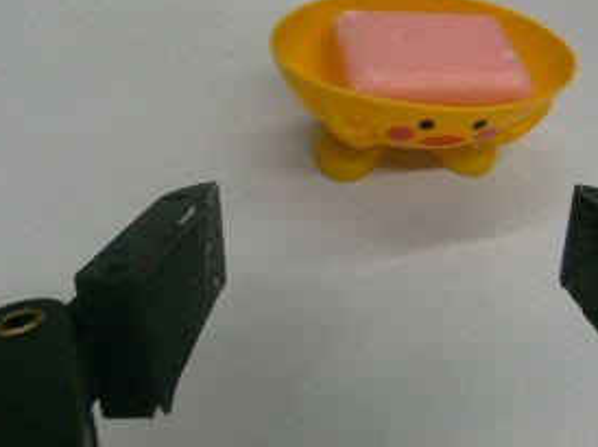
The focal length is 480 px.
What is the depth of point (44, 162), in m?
0.197
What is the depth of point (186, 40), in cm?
25.5
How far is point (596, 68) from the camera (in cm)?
29.7
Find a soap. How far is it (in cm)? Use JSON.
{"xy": [435, 59], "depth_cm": 18.6}
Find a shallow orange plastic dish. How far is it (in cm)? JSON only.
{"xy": [461, 134], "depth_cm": 18.1}
